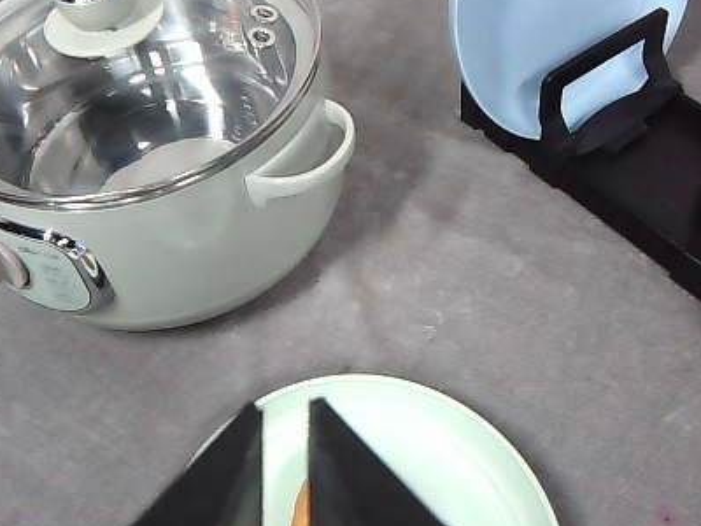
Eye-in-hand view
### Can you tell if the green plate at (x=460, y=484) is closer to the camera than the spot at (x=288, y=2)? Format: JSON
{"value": true}

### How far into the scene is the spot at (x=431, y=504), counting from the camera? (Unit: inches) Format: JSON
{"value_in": 16.6}

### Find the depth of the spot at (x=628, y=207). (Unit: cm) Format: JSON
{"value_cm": 51.0}

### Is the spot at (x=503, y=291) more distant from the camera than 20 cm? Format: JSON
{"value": true}

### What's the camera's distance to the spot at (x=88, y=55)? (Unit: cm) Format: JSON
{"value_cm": 42.6}

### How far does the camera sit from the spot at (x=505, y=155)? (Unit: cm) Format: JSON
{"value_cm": 57.7}

